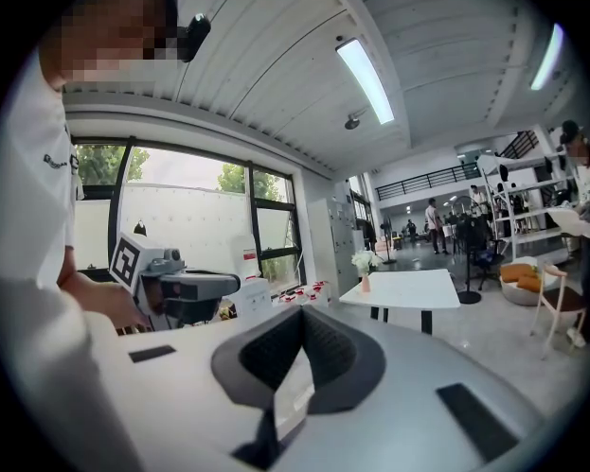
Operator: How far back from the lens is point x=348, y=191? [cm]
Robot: 413.1 cm
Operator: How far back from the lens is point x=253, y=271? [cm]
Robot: 139.2 cm
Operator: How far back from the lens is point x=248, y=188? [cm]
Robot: 204.8 cm
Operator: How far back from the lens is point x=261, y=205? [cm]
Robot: 219.8 cm
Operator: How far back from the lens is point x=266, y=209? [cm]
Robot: 232.8 cm
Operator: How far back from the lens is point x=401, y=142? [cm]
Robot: 210.3 cm
